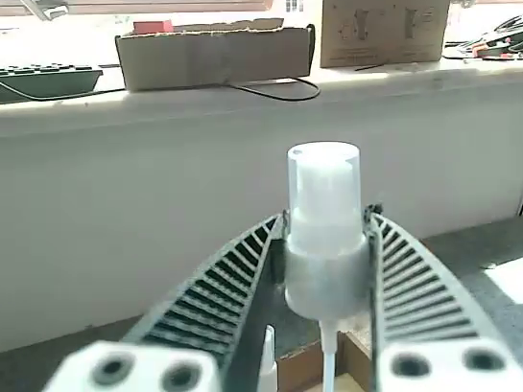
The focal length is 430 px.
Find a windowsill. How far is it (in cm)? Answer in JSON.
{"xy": [403, 75], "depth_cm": 51.7}
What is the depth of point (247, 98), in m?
0.44
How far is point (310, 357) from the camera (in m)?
0.41
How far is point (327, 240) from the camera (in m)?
0.12
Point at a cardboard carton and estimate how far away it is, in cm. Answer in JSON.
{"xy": [216, 51], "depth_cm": 40.8}
